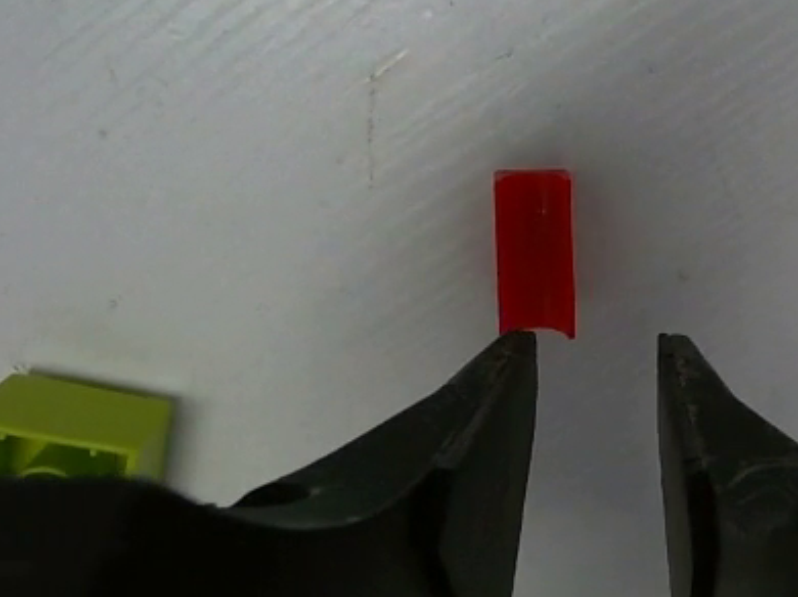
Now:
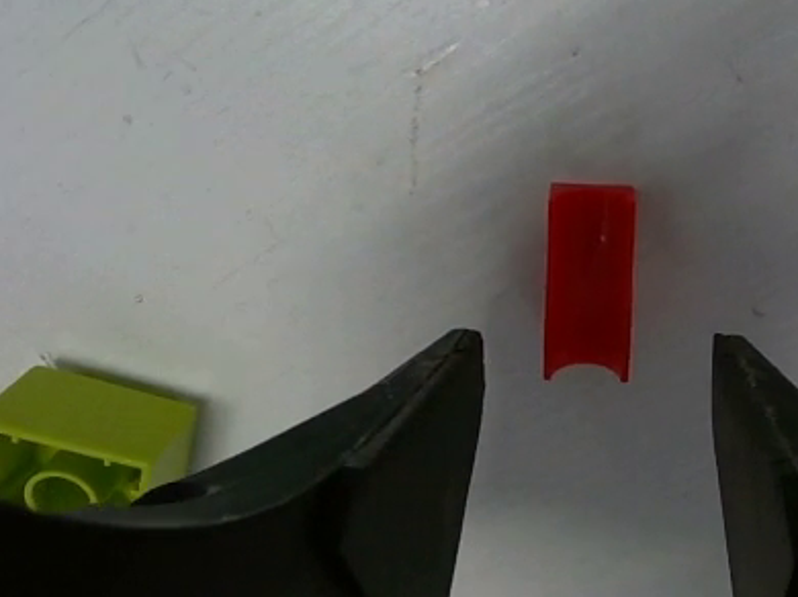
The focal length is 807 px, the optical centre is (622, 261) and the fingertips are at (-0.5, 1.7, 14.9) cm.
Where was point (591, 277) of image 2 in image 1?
[536, 248]
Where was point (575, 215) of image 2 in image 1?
[518, 198]
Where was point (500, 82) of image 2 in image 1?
[444, 83]
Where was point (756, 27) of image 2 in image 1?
[663, 27]
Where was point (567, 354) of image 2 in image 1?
[520, 319]
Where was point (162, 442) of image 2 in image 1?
[145, 432]
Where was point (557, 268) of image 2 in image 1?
[506, 243]
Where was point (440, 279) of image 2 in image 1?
[399, 264]
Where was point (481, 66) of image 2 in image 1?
[428, 69]
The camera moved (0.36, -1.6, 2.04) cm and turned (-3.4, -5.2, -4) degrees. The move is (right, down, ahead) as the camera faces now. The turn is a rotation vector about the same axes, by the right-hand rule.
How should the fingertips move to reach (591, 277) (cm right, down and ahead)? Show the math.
In image 1: (536, 248)
Lens distortion: small
Corrected for the turn = (536, 248) rotated by (3.4, 5.2, 4) degrees = (612, 197)
Parallax in y = 197 - 277 = -80 px
Pixels from centre = 197 - 261 = -64 px
Depth = (focal length × move down - pixels from centre × move ahead) / parallax = (807 × (-1.6) - (-64) × 2.04) / (-80) = (-1291.2 - (-130.56)) / (-80) = -1160.64 / (-80) = 14.5 cm
Right of the camera = (x - centre x) × depth / focal length = (591 - 622) × 14.5 / 807 = -0.6 cm
Down from the camera = (y - centre y) × depth / focal length = (277 - 261) × 14.5 / 807 = 0.3 cm
Offset = (right, down, depth) - fingertips = (-0.6, 0.3, 14.5) - (-0.5, 1.7, 14.9) = (-0.1, -1.4, -0.4) cm
Between the fingers? maybe
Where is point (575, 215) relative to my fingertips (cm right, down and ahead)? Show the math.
In image 1: (518, 198)
Lens distortion: small
Corrected for the turn = (518, 198) rotated by (3.4, 5.2, 4) degrees = (598, 146)
Parallax in y = 146 - 215 = -69 px
Pixels from centre = 146 - 261 = -115 px
Depth = (focal length × move down - pixels from centre × move ahead) / parallax = (807 × (-1.6) - (-115) × 2.04) / (-69) = (-1291.2 - (-234.6)) / (-69) = -1056.6 / (-69) = 15.3 cm
Right of the camera = (x - centre x) × depth / focal length = (575 - 622) × 15.3 / 807 = -0.9 cm
Down from the camera = (y - centre y) × depth / focal length = (215 - 261) × 15.3 / 807 = -0.9 cm
Offset = (right, down, depth) - fingertips = (-0.9, -0.9, 15.3) - (-0.5, 1.7, 14.9) = (-0.4, -2.6, 0.4) cm
Between the fingers? no
